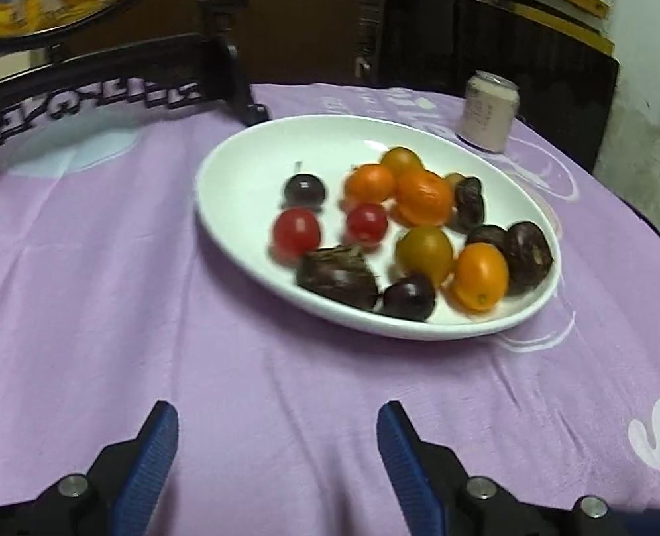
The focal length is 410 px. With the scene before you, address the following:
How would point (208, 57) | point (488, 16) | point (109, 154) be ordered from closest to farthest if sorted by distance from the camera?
point (109, 154) → point (208, 57) → point (488, 16)

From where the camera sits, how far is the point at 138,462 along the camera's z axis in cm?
7.7

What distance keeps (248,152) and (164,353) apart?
0.179 m

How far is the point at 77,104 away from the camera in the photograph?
318mm

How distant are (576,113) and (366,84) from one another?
0.782 m

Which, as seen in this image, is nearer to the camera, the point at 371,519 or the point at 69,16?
the point at 371,519

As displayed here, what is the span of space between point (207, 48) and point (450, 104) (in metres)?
0.373

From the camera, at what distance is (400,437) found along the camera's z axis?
9.9 centimetres

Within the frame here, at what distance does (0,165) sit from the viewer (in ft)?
1.007

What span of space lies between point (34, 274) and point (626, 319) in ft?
1.422

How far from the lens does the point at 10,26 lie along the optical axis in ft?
0.716

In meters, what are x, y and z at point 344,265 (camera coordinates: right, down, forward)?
(0.007, -0.001, 0.200)

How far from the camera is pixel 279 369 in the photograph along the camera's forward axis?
0.191m

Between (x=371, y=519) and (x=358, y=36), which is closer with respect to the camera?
(x=371, y=519)

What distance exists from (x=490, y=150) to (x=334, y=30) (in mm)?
737

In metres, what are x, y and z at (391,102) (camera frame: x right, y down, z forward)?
(0.091, -0.232, 0.535)

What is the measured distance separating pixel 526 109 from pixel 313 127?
1.113 m

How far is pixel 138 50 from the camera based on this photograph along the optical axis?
32.5 cm

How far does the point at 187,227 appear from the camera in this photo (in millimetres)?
262

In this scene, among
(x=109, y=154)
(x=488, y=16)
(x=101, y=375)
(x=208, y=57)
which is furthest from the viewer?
(x=488, y=16)

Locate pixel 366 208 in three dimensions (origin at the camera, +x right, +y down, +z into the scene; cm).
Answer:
(2.3, -3.8, 25.5)

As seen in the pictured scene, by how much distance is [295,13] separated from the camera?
92.4 centimetres

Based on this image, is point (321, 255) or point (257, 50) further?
point (257, 50)
